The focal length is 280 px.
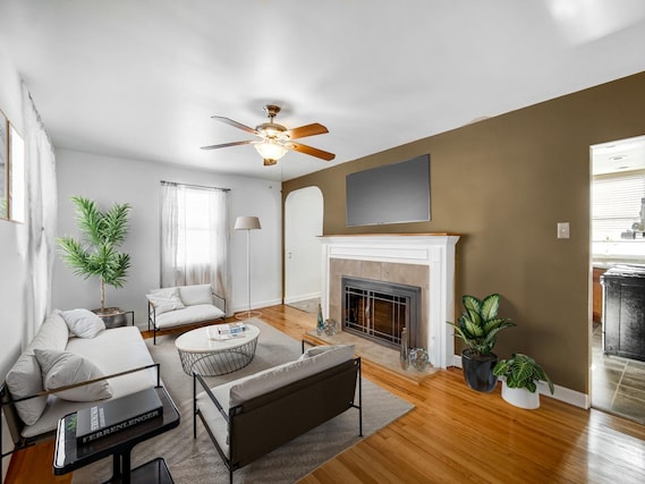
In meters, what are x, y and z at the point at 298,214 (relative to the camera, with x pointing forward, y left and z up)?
(6.42, 0.52, 0.62)

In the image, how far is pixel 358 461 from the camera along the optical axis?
1809 mm

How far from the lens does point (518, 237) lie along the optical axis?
2624 mm

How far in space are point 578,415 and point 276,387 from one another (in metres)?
2.46

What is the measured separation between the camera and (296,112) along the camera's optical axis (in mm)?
2732

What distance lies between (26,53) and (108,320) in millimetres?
3036

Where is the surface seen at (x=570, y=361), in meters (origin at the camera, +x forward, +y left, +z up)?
(2.30, -2.15, -1.03)

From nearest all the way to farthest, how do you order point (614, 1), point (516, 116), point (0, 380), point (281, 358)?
point (614, 1) → point (0, 380) → point (516, 116) → point (281, 358)

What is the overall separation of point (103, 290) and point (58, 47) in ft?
10.6

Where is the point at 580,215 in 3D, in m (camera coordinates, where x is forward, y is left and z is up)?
(2.25, -2.19, 0.22)

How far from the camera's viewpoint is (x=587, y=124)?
2227 mm

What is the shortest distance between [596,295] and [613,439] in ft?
11.1

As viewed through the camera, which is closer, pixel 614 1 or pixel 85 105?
pixel 614 1

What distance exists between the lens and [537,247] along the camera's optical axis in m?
2.50

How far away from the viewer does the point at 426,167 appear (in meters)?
3.41

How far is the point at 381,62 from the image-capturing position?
6.39 feet

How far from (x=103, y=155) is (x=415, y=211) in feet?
14.9

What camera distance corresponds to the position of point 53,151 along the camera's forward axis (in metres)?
3.84

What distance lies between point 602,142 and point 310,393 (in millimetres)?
2971

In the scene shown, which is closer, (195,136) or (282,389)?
(282,389)

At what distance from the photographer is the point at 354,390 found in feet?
6.86

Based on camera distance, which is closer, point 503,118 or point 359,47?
point 359,47

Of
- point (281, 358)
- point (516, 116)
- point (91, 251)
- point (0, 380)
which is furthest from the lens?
point (91, 251)
